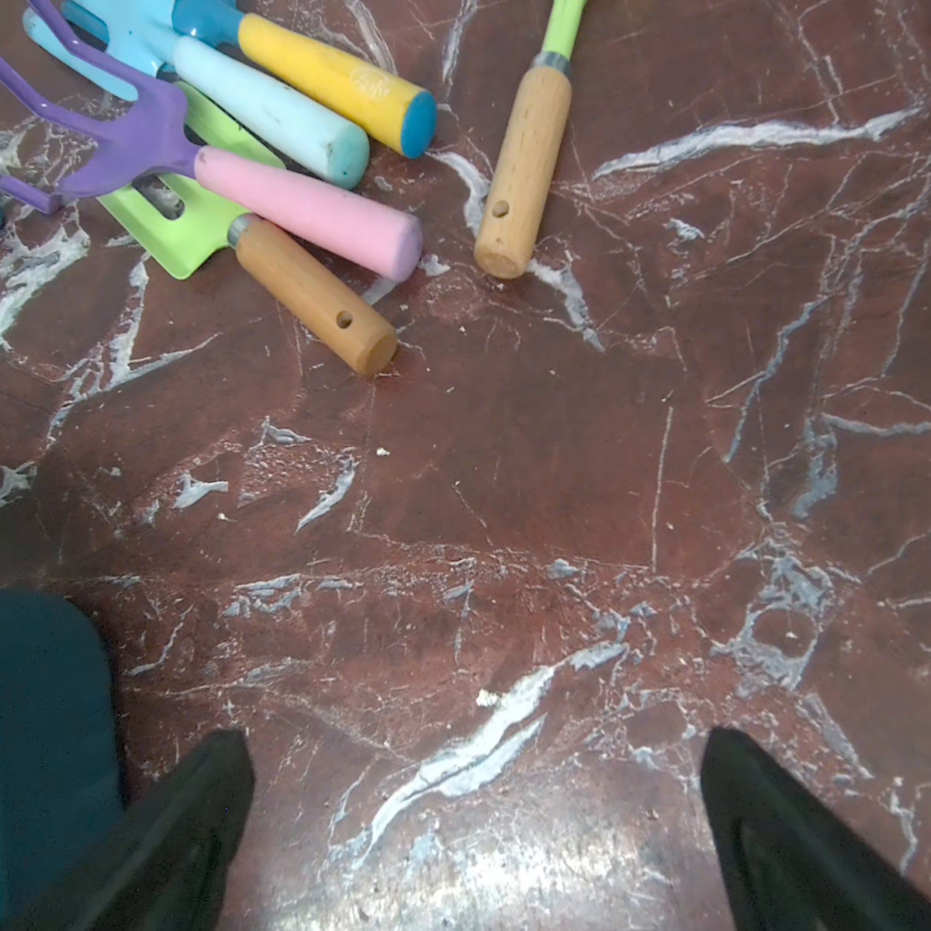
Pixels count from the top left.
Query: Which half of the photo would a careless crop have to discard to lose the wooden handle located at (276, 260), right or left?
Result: left
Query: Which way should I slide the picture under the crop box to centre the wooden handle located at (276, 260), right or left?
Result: right
